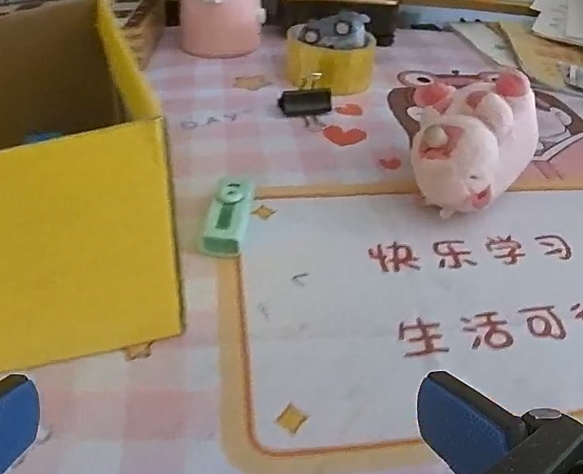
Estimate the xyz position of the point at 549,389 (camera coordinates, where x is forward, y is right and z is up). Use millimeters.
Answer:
(268, 129, -74)

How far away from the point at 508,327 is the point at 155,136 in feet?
0.675

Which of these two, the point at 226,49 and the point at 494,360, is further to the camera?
the point at 226,49

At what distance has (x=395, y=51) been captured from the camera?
62.2 centimetres

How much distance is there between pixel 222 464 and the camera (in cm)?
23.1

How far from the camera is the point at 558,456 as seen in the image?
81mm

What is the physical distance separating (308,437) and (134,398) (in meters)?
0.080

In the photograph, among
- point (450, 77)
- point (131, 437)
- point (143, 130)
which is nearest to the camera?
point (143, 130)

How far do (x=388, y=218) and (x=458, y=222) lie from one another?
47mm

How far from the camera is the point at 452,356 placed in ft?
0.930

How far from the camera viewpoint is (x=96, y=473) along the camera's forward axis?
0.222 m

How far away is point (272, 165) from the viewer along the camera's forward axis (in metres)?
0.419

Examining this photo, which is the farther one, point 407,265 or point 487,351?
point 407,265

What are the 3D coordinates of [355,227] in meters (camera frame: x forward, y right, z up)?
(0.364, 0.039, 0.006)

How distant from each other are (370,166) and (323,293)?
0.140 metres

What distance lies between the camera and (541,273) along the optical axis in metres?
0.337

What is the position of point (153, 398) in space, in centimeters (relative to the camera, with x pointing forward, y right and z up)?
(25.6, -6.1, -7.3)

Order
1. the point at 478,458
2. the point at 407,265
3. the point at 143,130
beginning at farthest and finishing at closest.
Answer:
1. the point at 407,265
2. the point at 143,130
3. the point at 478,458

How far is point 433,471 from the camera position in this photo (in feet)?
0.762

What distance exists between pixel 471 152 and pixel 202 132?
0.212 metres

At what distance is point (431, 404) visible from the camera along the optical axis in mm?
132

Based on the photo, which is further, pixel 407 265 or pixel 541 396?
pixel 407 265

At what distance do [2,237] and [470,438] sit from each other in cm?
18.5
